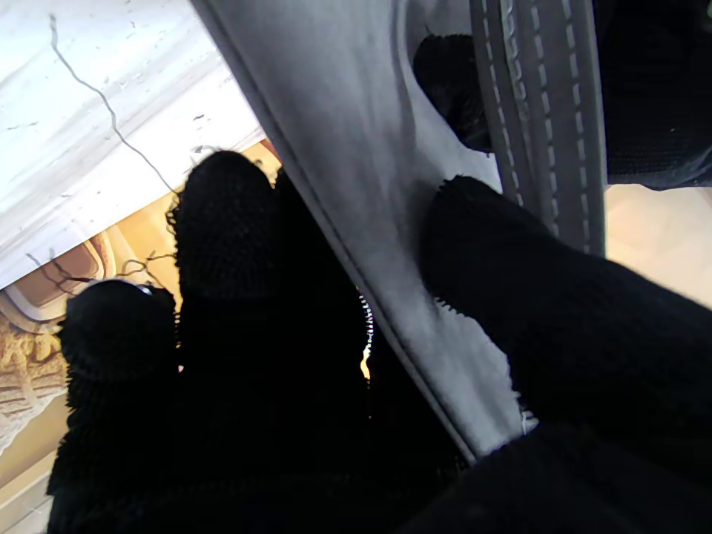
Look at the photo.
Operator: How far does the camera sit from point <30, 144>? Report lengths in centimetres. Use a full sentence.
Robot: Point <30, 144> has a depth from the camera of 20.7 centimetres.
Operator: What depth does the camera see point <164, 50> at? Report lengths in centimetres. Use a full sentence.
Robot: From the lens, point <164, 50> is about 21.5 centimetres away.
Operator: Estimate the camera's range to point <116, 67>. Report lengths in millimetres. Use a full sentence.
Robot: The distance between the lens and point <116, 67> is 198 millimetres.
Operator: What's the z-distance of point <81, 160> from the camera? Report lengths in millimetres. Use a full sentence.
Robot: The depth of point <81, 160> is 265 millimetres.
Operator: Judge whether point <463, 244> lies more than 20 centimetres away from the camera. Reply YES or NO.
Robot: NO
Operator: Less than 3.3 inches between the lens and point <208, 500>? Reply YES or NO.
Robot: YES
